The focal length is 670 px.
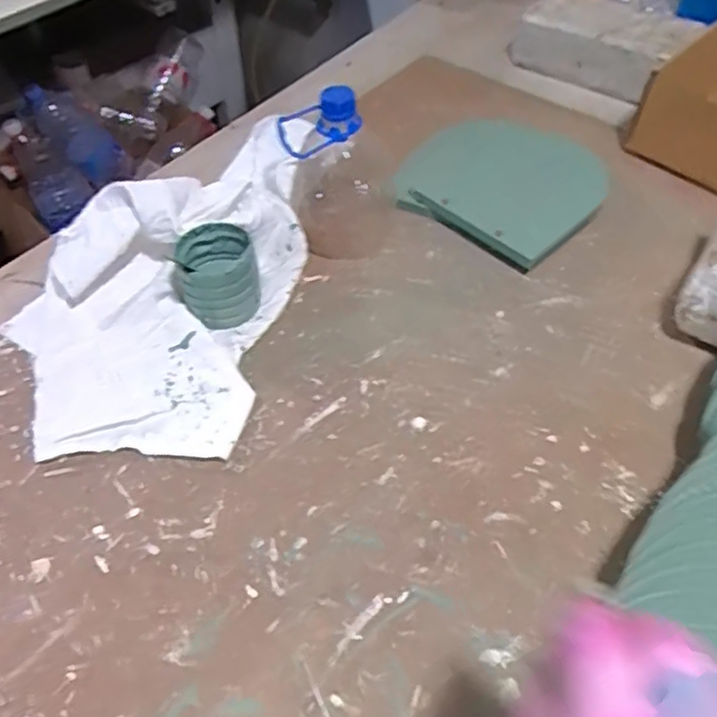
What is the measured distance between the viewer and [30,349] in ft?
1.865

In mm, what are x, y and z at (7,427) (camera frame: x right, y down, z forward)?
(-271, 53, 519)

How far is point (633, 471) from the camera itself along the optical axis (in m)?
0.487

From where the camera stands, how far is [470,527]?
46.3cm

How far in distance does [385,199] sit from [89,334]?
0.295 meters

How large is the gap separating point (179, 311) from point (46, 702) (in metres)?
0.296

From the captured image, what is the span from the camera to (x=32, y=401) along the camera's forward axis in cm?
53.0

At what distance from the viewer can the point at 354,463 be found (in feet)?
1.619

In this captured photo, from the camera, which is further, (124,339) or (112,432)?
(124,339)

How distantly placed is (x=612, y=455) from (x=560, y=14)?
22.98 inches

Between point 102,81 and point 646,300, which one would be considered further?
point 102,81

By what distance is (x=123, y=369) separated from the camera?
1.786 feet

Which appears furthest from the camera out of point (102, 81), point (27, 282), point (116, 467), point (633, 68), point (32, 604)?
point (102, 81)

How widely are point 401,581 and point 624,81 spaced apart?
654mm

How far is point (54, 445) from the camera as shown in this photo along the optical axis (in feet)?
1.632

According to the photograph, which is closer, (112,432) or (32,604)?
(32,604)

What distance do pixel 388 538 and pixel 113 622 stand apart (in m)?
0.183

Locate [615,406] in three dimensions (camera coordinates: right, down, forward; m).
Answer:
(0.200, 0.037, 0.525)

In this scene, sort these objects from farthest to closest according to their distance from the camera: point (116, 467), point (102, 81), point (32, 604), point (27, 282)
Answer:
point (102, 81) > point (27, 282) > point (116, 467) > point (32, 604)

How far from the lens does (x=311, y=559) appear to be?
1.469 feet

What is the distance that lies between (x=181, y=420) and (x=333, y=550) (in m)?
0.156

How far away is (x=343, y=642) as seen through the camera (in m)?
0.413

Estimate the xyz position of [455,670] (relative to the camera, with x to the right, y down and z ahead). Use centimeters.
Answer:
(5.9, 18.8, 40.5)
